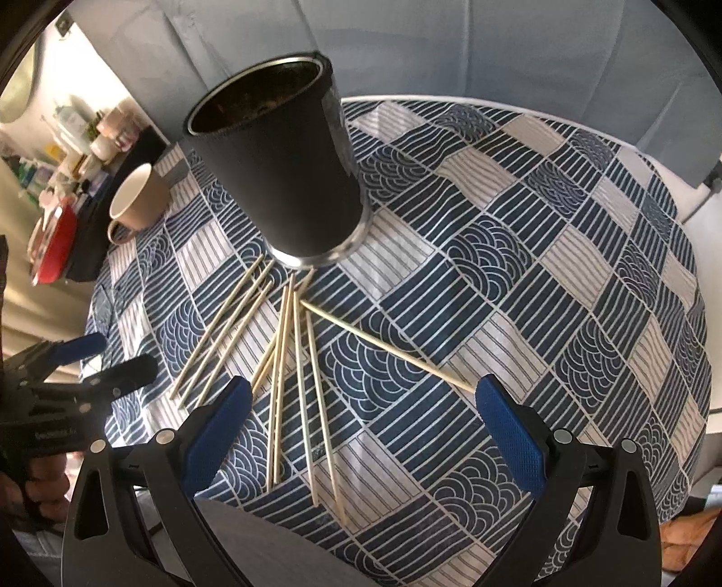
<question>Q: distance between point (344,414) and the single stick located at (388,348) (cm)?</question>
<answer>~6.5 cm</answer>
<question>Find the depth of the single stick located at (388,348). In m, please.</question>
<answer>The single stick located at (388,348) sits about 0.217 m away.</answer>
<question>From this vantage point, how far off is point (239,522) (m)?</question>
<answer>Roughly 0.176 m from the viewpoint.</answer>
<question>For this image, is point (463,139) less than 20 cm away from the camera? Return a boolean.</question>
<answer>false</answer>
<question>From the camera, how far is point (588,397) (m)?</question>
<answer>Depth: 0.174 m.</answer>
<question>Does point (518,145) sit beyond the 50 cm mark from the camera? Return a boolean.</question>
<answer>false</answer>
